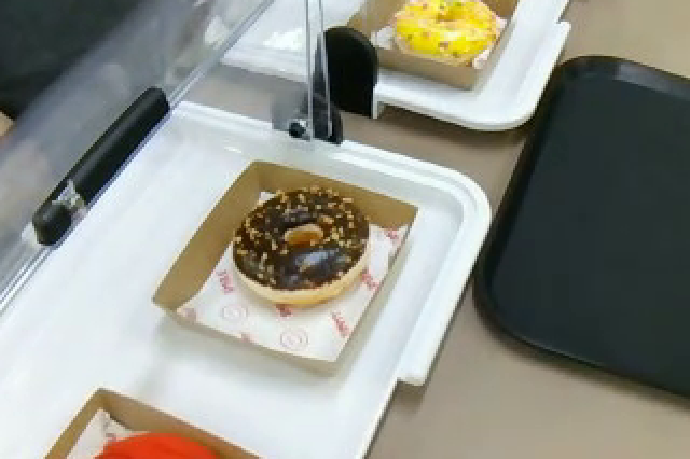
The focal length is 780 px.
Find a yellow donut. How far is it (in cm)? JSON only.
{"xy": [451, 26], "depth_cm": 67.4}
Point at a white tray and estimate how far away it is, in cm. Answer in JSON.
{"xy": [83, 328], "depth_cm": 49.9}
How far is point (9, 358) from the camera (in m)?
0.481
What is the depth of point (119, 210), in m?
0.565
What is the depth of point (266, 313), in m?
0.504
